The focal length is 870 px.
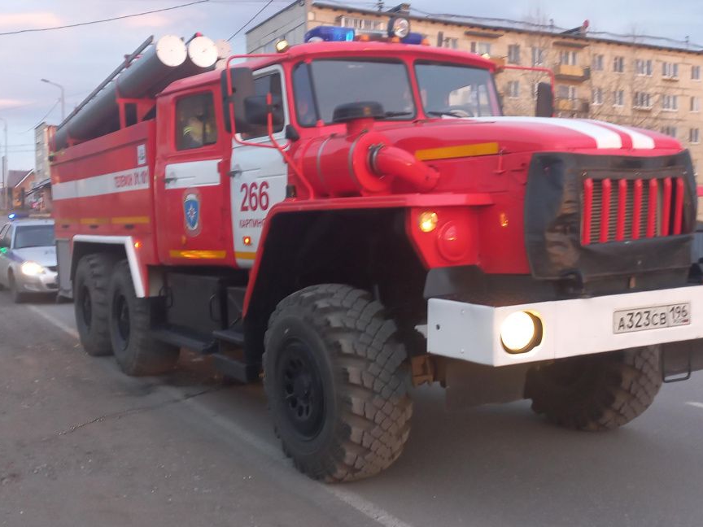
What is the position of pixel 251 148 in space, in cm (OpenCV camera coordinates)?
(-71, -82, 614)

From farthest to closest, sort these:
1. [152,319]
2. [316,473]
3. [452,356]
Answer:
[152,319] > [316,473] > [452,356]

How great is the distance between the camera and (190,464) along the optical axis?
5533 mm

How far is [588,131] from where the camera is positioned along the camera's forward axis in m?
4.63

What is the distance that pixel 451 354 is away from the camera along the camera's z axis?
4.21m

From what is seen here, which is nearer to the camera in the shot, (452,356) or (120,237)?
(452,356)

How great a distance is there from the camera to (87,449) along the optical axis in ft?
19.4

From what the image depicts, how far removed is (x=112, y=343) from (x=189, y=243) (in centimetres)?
236

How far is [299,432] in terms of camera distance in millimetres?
5284

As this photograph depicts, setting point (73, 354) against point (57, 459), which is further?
point (73, 354)

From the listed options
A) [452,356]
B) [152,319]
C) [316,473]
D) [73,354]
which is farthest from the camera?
[73,354]

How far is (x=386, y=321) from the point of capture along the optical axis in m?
4.84

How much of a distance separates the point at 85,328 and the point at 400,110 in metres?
5.27

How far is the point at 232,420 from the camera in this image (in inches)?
262

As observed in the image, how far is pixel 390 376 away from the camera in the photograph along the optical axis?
474 cm

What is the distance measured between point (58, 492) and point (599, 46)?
47381mm

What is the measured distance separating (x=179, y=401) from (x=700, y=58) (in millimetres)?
57517

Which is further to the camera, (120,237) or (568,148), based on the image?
(120,237)

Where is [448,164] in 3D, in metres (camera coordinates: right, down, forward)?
(0.54, -0.55, 4.80)

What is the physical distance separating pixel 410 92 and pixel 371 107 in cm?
98

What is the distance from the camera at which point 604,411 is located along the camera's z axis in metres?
5.84

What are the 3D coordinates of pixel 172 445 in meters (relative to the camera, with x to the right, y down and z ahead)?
(-1.23, 1.25, 5.98)

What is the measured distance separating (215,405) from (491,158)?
360 cm
